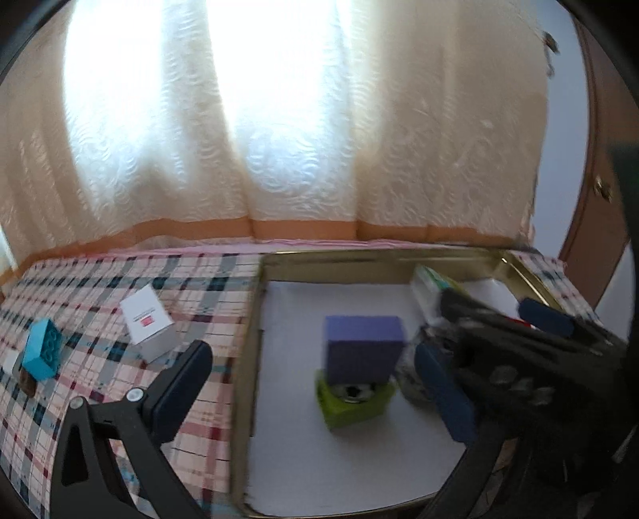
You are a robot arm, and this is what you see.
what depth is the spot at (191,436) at 124 millimeters
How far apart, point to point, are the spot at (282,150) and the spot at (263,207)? 82 millimeters
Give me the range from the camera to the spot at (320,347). 186 millimeters
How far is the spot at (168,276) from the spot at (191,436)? 205 millimeters
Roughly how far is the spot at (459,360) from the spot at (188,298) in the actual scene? 251 millimeters
